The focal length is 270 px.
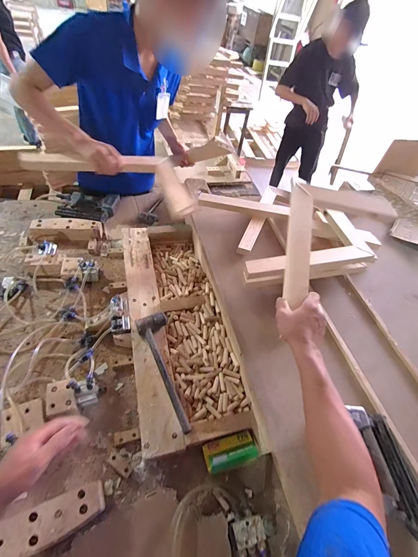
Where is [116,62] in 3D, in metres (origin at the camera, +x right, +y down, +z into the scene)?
(-0.293, -0.688, 0.852)

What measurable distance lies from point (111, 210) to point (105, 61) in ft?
1.686

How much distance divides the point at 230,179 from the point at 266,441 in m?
1.270

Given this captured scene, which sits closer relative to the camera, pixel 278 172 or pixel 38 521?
pixel 38 521

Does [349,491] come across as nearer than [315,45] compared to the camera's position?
Yes

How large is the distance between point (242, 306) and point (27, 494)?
0.679m

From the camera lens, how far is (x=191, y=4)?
0.787m

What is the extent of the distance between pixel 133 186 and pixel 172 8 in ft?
2.120

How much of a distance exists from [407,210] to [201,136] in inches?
50.78

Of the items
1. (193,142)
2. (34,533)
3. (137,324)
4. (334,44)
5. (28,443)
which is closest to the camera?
(28,443)

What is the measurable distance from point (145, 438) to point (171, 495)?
0.135m

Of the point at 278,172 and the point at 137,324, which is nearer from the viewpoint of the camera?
the point at 137,324

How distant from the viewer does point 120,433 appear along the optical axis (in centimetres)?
65.5

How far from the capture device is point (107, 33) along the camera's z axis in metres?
0.795

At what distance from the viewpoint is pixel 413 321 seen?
901mm

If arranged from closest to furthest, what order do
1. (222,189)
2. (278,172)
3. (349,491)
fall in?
(349,491)
(222,189)
(278,172)

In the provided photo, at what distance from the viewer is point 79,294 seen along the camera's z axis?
34.92 inches

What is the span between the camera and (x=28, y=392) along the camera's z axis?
2.271 feet

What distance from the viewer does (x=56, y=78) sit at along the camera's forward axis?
844mm

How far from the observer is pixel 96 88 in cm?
89.4

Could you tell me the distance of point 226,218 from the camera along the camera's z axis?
1069 mm

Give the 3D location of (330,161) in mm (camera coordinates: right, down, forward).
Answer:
(1025, -990, 2261)

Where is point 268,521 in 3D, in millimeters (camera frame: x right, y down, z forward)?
(130, 531, 583)
